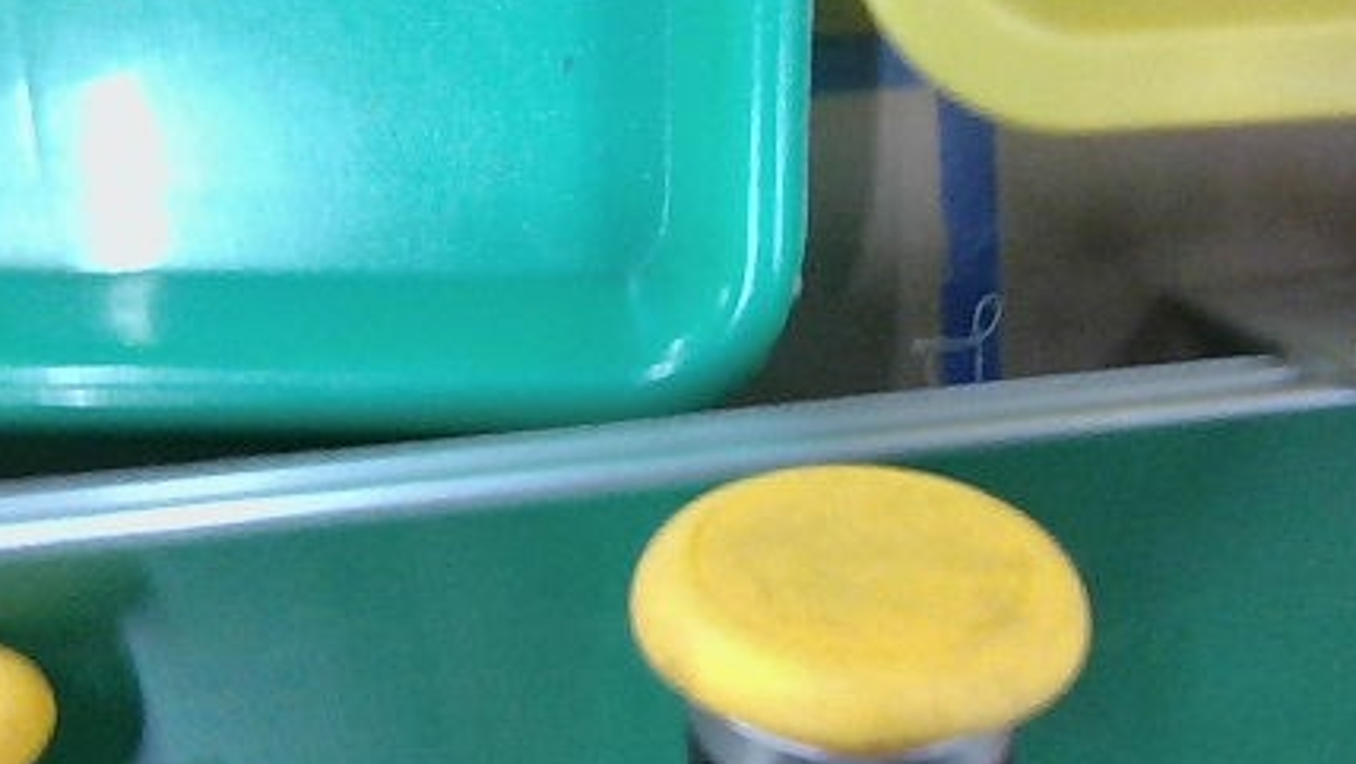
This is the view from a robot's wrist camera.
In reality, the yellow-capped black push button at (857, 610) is 3.7 cm wide.
